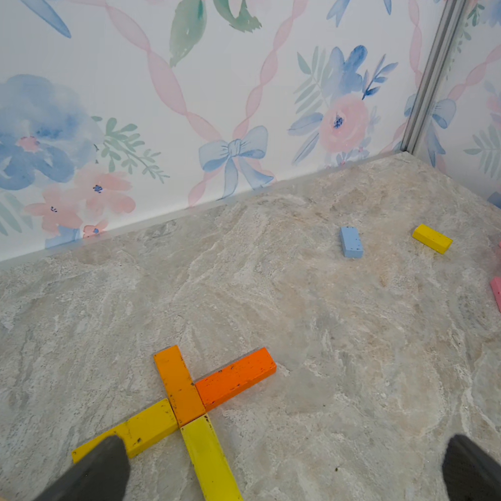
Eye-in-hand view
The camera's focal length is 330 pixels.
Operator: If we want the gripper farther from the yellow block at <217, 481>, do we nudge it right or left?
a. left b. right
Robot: b
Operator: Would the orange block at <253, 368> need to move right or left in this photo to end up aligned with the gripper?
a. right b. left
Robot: a
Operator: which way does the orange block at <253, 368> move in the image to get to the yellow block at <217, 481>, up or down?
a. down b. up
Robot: a
